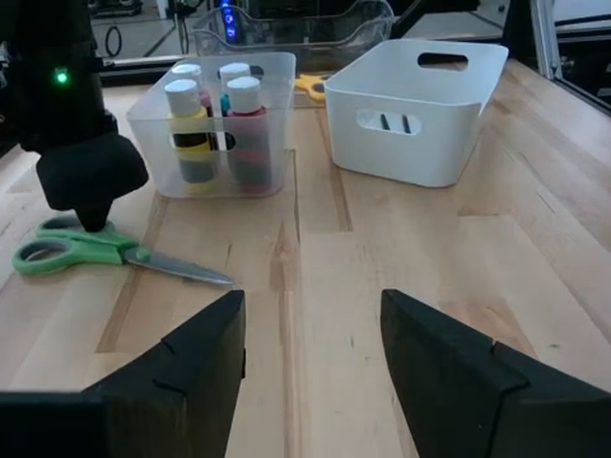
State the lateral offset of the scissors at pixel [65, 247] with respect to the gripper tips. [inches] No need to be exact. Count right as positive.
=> -7
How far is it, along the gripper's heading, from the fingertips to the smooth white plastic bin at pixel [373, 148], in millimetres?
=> 285
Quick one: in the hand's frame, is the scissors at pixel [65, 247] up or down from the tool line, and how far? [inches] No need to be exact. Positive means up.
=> -3
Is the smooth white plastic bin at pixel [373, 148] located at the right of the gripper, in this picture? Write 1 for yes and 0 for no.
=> 1
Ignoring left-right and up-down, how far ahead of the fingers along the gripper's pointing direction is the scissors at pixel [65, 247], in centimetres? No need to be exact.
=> 21
